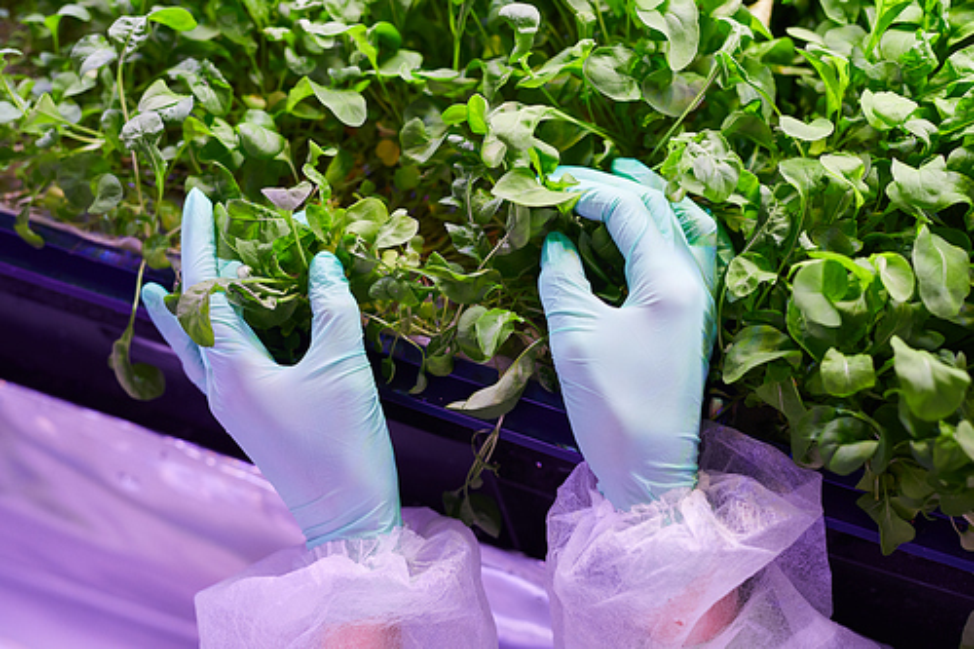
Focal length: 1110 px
1. Estimate the camera's range to the green leaf near column 499, row 390.
56.1 cm
2. If I drew a straight line from the blue latex glove near column 295, row 400 to the spot at column 293, row 264, how long would it be?
7.2 cm
3. For this image, determine the depth of the blue latex glove near column 295, row 400.
57.5 cm
4. How far from the green leaf near column 499, row 390 is the spot at column 659, row 213?
12.0 cm
5. What distance is the spot at column 431, row 441 from the camera at?
68.7 cm
6. Looking at this photo, what's the depth of the spot at column 252, row 437?
59.0 cm
7. The spot at column 431, row 441 is how far from the spot at column 252, row 437?
13.3 cm
8. 30 cm: is the spot at column 659, row 213 farther than that from the camera?
Yes
